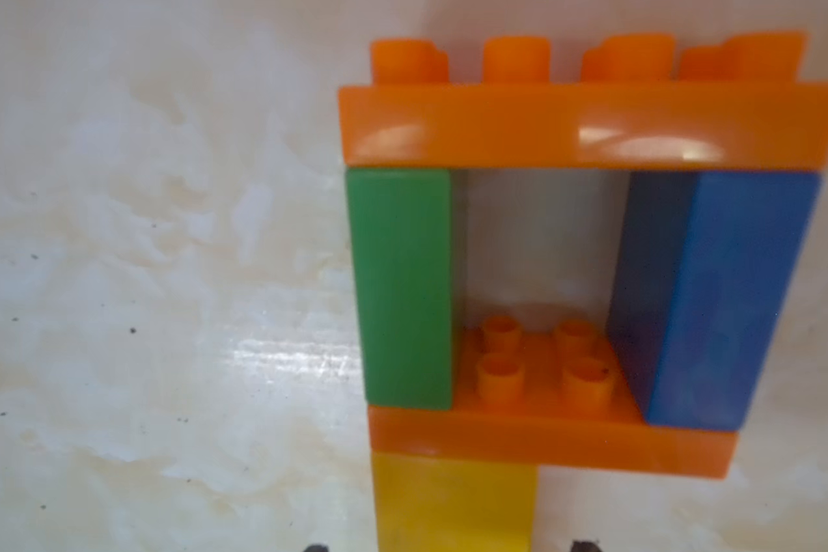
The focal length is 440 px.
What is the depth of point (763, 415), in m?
0.11
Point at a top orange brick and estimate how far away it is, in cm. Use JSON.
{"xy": [730, 115], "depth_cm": 5.6}
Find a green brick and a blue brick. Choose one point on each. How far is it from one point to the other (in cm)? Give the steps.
Green brick: at (405, 224), depth ≈ 6.6 cm
Blue brick: at (713, 232), depth ≈ 6.1 cm
Gap across the image ≈ 4.4 cm
Depth gap = 6.6 - 6.1 = 0.5 cm
Straight-line distance = √(gap across the image² + depth gap²) = √(4.4² + 0.5²) = 4.4 cm
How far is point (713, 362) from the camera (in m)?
0.07
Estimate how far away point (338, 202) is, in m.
0.10
